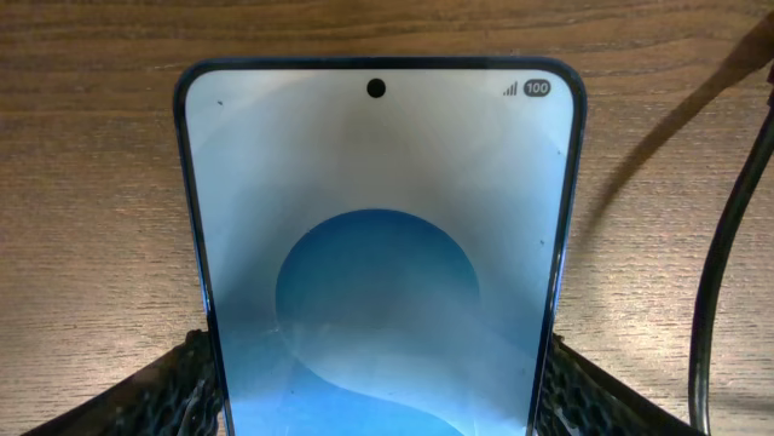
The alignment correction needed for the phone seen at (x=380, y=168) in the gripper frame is 0cm to the left and 5cm up.
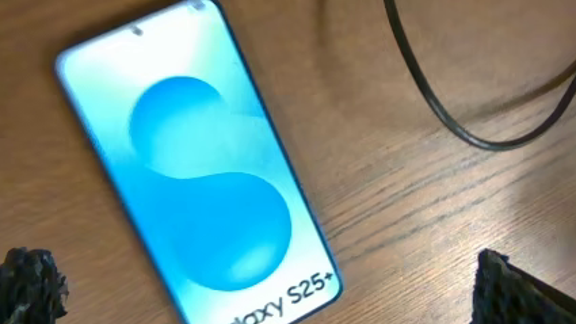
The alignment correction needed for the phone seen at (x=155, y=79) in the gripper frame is 5cm to the left and 1cm up.
